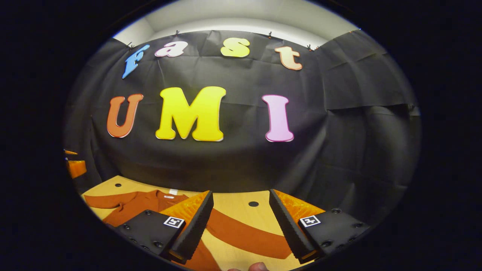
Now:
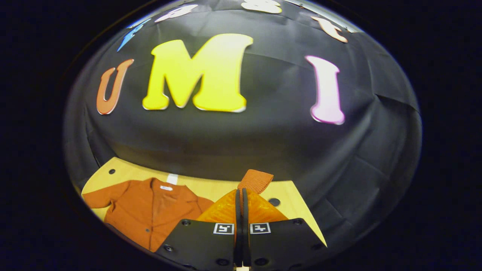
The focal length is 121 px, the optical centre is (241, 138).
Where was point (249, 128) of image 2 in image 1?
[227, 150]
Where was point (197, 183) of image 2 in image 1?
[194, 194]
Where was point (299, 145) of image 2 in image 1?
[264, 160]
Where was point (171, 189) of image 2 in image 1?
[173, 197]
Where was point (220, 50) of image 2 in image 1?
[206, 101]
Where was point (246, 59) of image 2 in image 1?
[222, 106]
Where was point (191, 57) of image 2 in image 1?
[189, 105]
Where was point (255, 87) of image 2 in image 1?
[228, 124]
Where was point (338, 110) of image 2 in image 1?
[288, 131]
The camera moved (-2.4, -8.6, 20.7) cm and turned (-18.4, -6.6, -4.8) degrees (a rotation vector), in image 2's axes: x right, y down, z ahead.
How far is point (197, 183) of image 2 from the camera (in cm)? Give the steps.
In image 1: (194, 194)
Lens distortion: too large to triangulate
Depth ≈ 47.0 cm
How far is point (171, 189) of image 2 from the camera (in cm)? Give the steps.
In image 1: (173, 197)
Lens distortion: too large to triangulate
Depth ≈ 39.6 cm
